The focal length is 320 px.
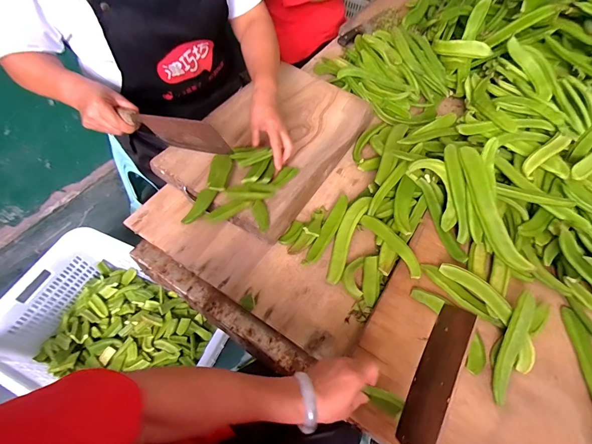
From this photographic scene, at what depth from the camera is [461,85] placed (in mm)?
849

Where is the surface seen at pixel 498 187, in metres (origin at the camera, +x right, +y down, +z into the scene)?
(0.395, -0.067, 0.622)

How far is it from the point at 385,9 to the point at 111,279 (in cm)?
132.7

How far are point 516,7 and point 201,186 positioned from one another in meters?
0.92

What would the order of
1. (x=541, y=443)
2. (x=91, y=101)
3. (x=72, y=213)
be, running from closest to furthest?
(x=541, y=443) < (x=91, y=101) < (x=72, y=213)

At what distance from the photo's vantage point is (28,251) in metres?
1.36

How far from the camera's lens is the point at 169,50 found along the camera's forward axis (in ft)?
2.03

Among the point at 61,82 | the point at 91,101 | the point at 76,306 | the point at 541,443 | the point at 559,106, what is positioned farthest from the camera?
the point at 76,306

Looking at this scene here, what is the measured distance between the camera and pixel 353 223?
0.64m

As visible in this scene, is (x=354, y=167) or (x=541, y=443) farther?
(x=354, y=167)

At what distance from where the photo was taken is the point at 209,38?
656mm

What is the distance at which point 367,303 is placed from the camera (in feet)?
1.85

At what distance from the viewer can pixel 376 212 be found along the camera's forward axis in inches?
25.73

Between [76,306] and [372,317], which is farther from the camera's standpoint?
[76,306]

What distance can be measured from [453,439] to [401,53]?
2.785 feet

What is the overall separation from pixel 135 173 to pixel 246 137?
0.62 m

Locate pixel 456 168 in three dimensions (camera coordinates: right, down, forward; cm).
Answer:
(30.8, -10.4, 61.3)

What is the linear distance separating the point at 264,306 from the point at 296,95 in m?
0.52

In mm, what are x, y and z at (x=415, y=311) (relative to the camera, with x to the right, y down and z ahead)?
(202, 150, 538)

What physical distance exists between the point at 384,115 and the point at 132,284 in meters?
0.98

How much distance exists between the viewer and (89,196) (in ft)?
4.71

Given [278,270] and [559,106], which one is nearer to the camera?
[278,270]

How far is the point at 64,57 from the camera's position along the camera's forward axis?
663mm
